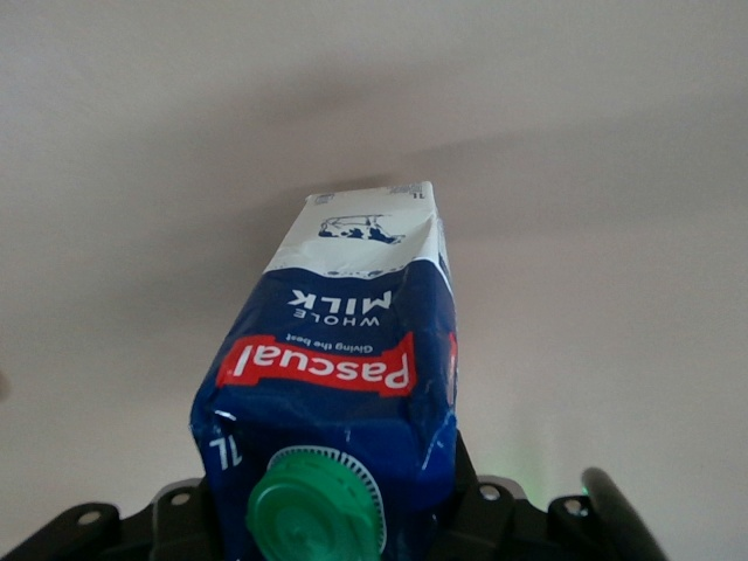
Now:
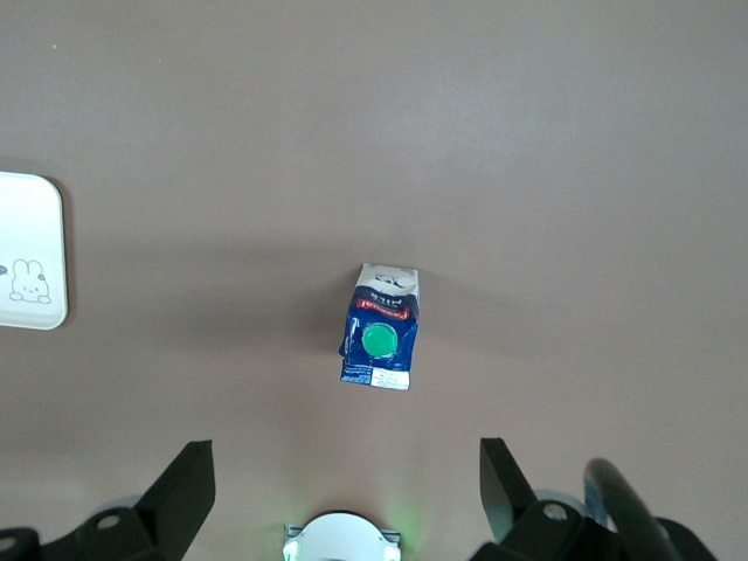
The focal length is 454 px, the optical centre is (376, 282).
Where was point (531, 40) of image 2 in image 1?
out of view
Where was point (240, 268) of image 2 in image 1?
[185, 271]
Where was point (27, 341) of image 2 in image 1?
out of view
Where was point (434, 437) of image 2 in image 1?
[543, 415]
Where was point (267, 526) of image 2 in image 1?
hidden
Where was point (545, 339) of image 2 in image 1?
[709, 248]
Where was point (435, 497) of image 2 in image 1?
[556, 475]
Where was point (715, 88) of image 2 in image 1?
out of view
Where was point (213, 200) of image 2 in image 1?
[92, 181]
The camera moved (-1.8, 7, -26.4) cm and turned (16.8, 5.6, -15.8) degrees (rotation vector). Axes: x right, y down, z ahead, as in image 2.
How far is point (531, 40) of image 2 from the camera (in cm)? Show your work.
In image 1: out of view, so can't triangulate
Depth by eye ~ 54.6 cm
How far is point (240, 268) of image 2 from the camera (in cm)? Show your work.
In image 1: (185, 271)
Lens distortion: small
Without the rotation = (185, 271) rotated by (-16.8, -5.6, 15.8) degrees = (118, 345)
Disparity in x = 118 - 240 = -122 px
Pixels from centre = 118 - 376 = -258 px
Depth = (focal length * move right - pixels from centre * move ahead) / disparity = (454 * (-1.8) - (-258) * (-26.4)) / (-122) = (-817.2 - 6811.2) / (-122) = -7628.4 / (-122) = 62.5 cm
